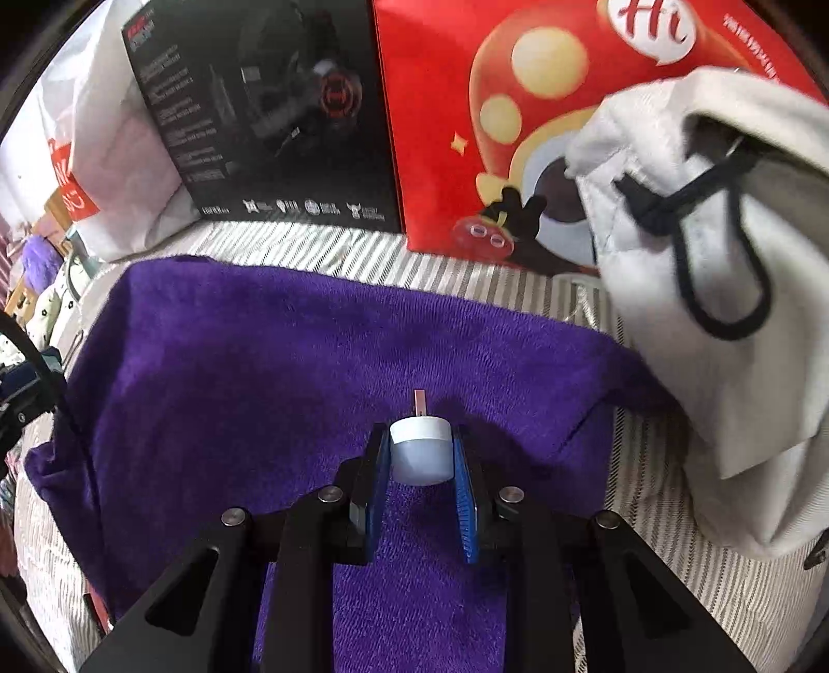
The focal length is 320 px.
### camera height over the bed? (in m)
It's 0.140 m up.

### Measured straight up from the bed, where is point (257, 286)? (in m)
It's 0.035 m up.

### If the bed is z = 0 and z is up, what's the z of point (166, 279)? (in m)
Its height is 0.033 m.

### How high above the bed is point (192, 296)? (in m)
Its height is 0.025 m.

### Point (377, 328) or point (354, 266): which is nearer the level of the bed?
It's point (354, 266).

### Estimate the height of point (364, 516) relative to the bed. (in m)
It's 0.062 m up.

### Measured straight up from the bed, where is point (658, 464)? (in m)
It's 0.000 m up.

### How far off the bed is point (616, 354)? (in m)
It's 0.044 m up.

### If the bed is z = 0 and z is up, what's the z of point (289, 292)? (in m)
It's 0.034 m up.

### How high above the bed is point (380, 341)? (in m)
It's 0.021 m up.

